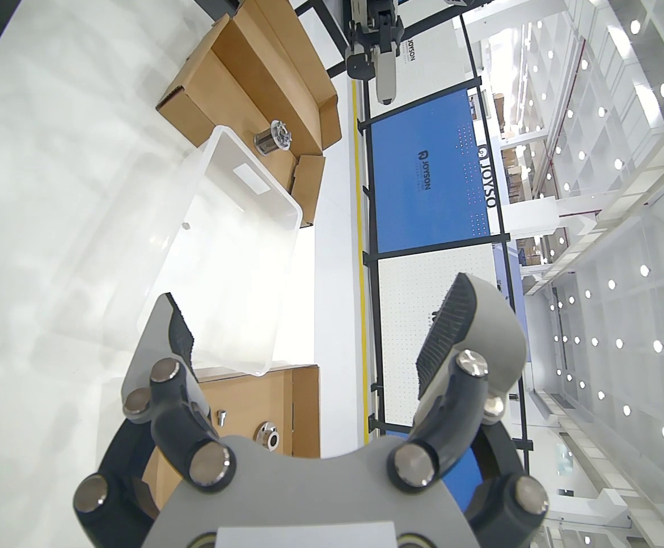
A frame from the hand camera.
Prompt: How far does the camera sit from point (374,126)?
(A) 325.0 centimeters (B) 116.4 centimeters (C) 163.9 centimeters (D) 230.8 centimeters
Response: D

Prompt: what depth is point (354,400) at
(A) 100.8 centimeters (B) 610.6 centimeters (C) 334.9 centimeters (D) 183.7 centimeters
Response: D

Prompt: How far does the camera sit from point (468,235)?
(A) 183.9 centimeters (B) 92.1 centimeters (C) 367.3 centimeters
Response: A

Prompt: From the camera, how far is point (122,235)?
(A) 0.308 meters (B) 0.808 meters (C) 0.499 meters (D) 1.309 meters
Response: A

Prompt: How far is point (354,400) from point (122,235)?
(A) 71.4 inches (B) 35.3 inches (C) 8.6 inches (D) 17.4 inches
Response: A

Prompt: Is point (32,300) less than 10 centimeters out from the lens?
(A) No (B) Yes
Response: A

